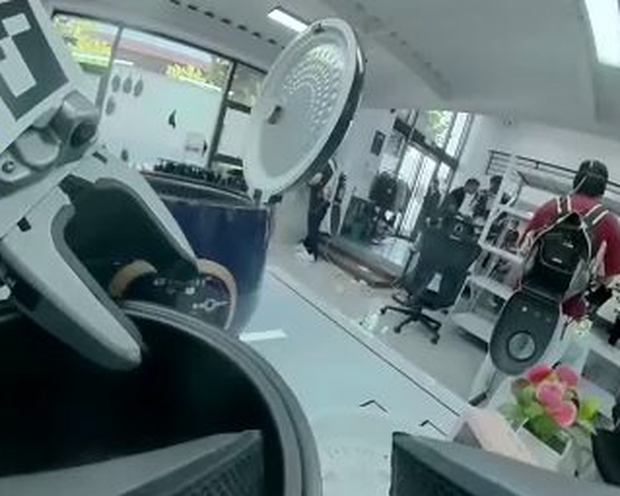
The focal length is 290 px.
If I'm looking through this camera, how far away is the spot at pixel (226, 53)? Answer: About 3.818m from the camera.
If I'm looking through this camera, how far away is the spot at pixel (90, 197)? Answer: About 0.164m from the camera.
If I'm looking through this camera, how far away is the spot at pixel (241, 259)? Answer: About 0.314m from the camera.
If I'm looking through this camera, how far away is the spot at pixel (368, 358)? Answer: About 0.481m from the camera.
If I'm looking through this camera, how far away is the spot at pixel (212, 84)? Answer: About 4.001m from the camera.
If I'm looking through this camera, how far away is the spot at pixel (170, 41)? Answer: About 3.521m from the camera.
